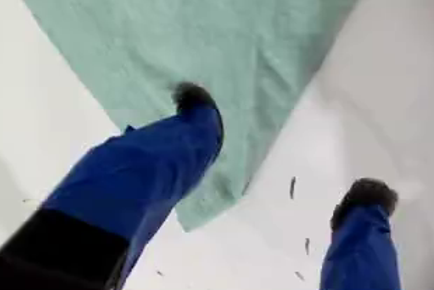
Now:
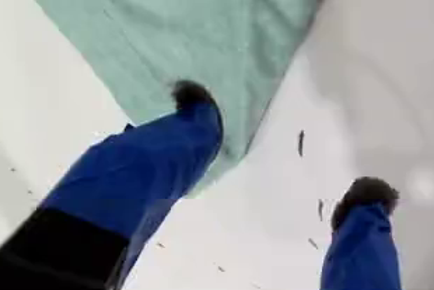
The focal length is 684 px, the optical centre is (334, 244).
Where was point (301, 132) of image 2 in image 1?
[293, 178]
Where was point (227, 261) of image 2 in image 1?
[221, 289]
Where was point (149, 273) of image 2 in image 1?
out of view
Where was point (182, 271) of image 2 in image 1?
out of view
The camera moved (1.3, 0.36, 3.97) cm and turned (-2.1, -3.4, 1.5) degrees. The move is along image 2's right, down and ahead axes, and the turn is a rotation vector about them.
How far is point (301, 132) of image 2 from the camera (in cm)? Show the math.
Match in image 1: (293, 178)
Lens distortion: small
Without the rotation = (293, 178) rotated by (2.1, 3.4, -1.5) degrees = (332, 153)
Disparity in x = 332 - 301 = 31 px
Pixels from centre = 332 - 334 = -2 px
Depth = (focal length * move right - pixels from centre * move ahead) / disparity = (684 * 1.3 - (-2) * 3.97) / 31 = (889.2 - (-7.94)) / 31 = 897.14 / 31 = 28.9 cm
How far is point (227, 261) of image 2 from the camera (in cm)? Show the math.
Match in image 1: (221, 289)
Lens distortion: small
Without the rotation = (221, 289) rotated by (2.1, 3.4, -1.5) degrees = (263, 266)
Disparity in x = 263 - 227 = 36 px
Pixels from centre = 263 - 334 = -71 px
Depth = (focal length * move right - pixels from centre * move ahead) / disparity = (684 * 1.3 - (-71) * 3.97) / 36 = (889.2 - (-281.87)) / 36 = 1171.07 / 36 = 32.5 cm
